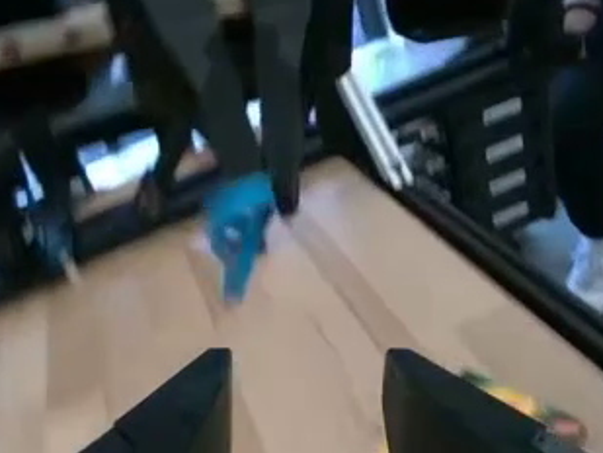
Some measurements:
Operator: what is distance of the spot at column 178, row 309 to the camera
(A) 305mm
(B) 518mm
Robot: B
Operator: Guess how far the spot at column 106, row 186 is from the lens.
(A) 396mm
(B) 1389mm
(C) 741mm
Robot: C
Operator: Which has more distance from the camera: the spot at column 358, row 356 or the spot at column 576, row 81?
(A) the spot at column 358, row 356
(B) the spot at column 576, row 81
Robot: B
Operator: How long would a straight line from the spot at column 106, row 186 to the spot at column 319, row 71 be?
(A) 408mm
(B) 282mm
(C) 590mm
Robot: C
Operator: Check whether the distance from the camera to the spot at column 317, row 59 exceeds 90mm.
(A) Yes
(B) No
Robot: A
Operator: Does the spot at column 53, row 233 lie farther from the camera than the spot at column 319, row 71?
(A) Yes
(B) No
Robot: A
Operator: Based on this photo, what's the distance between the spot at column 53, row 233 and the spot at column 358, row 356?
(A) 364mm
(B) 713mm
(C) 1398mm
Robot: A
